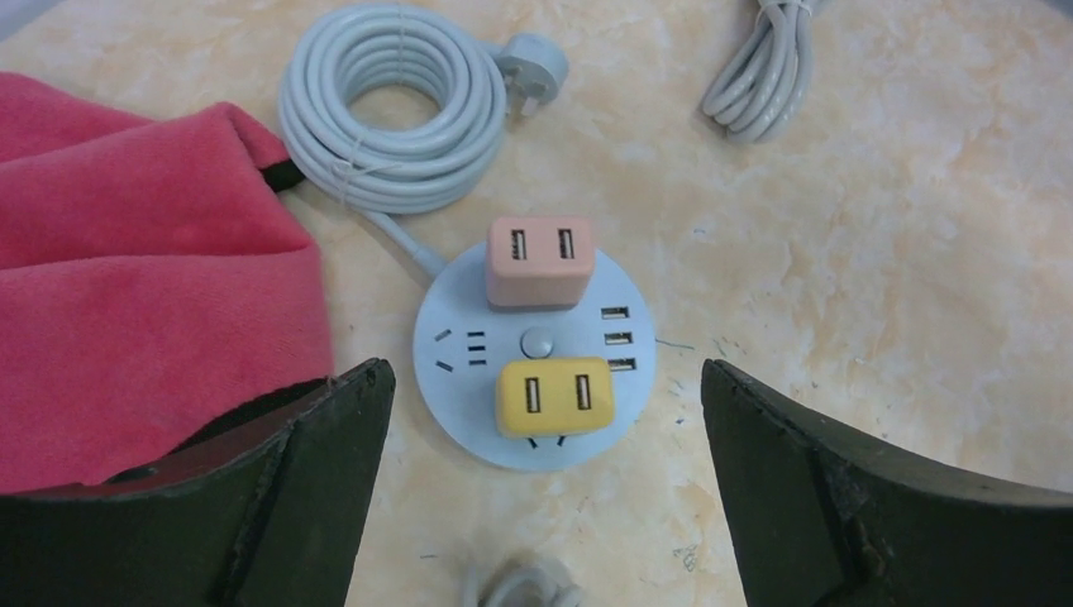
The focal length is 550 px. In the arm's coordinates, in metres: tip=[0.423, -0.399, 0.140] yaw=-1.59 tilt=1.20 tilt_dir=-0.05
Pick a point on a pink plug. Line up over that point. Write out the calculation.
Pink plug: at (542, 249)
Spot straight below the gripper: (537, 399)
Offset right in the image ~ 0.002 m
Offset up in the image ~ 0.055 m
Image right, in the arm's axes = (cos(yaw), sin(yaw)) = (cos(-1.59), sin(-1.59)) = (-0.019, -1.000)
Image up, in the arm's axes = (-sin(yaw), cos(yaw)) = (1.000, -0.019)
Move = offset right * image right + offset up * image up = 0.002 * (-0.019, -1.000) + 0.055 * (1.000, -0.019) = (0.055, -0.003) m
Goal = tip + move = (0.423, -0.399) + (0.055, -0.003) = (0.478, -0.402) m
Distance to move = sqrt(0.055**2 + (-0.003)**2) = 0.055 m
Lined up already (within 0.02 m)? 0.055 >= 0.02, so no
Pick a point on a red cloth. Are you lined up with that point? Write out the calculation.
Red cloth: at (166, 310)
Spot straight below the gripper: (537, 399)
Offset right in the image ~ -0.152 m
Offset up in the image ~ 0.040 m
Image right, in the arm's axes = (cos(yaw), sin(yaw)) = (cos(-1.59), sin(-1.59)) = (-0.019, -1.000)
Image up, in the arm's axes = (-sin(yaw), cos(yaw)) = (1.000, -0.019)
Move = offset right * image right + offset up * image up = -0.152 * (-0.019, -1.000) + 0.040 * (1.000, -0.019) = (0.043, 0.151) m
Goal = tip + move = (0.423, -0.399) + (0.043, 0.151) = (0.466, -0.248) m
Distance to move = sqrt(0.043**2 + 0.151**2) = 0.157 m
Lined up (within 0.02 m)? 0.157 >= 0.02, so no
